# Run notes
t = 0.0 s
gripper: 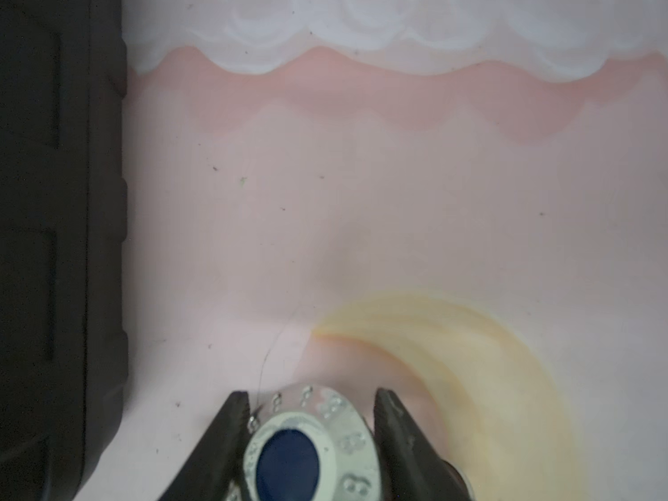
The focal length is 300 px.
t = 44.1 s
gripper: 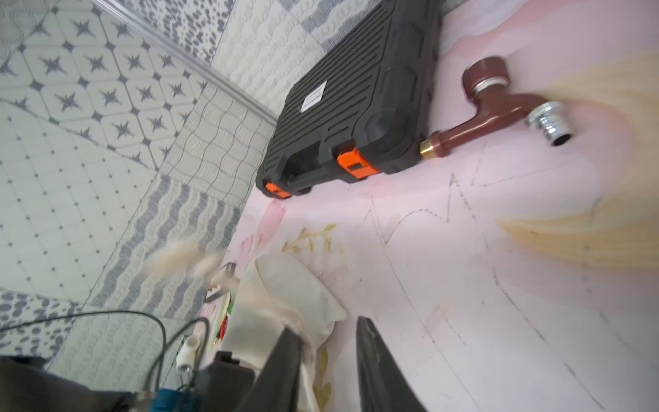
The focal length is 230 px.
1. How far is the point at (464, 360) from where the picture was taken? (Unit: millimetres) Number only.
175
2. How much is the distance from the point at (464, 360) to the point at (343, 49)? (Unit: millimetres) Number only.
437
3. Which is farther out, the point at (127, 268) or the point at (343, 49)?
point at (127, 268)
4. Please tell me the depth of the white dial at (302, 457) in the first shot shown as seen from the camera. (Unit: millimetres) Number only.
71
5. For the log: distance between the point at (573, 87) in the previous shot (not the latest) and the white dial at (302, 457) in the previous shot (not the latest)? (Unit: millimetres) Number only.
199
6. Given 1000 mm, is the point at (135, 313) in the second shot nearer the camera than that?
yes
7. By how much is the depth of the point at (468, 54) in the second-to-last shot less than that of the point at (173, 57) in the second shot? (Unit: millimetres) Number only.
547
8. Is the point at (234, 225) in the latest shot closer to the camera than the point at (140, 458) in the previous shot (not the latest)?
no
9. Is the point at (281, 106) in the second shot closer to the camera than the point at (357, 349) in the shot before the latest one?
no
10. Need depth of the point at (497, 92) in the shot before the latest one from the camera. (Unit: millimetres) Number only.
158
